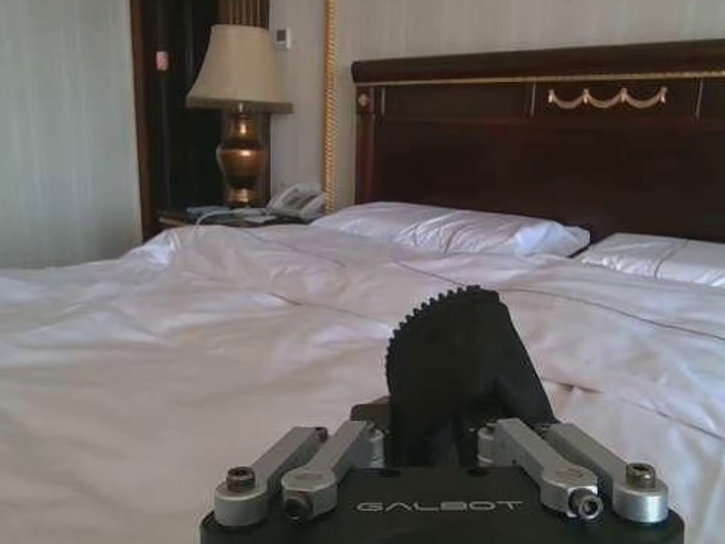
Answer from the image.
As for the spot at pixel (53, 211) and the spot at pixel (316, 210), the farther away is the spot at pixel (53, 211).
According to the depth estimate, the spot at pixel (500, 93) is 1.9 metres from the camera.
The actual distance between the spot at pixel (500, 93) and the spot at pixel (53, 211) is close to 2.5 metres.
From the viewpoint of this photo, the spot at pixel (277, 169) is 2.8 metres away.
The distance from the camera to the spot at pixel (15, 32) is 3.0 metres.
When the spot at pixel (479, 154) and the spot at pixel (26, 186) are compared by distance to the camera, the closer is the spot at pixel (479, 154).
